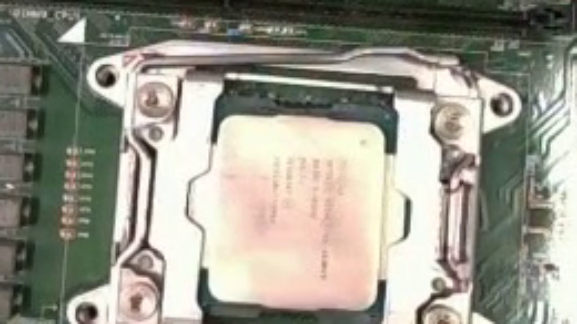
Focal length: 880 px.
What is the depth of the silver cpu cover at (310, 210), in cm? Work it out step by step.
Real size ≈ 8.2 cm
Opposite edges: (119, 201), (476, 218)
Apparent size = √((476 − 119)² + (218 − 201)²) = 357 px
Distance = focal length × real size / apparent size = 880 × 8.2 / 357 = 20.2 cm
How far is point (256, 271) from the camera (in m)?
0.200
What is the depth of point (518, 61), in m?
0.211
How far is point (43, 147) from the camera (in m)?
0.209
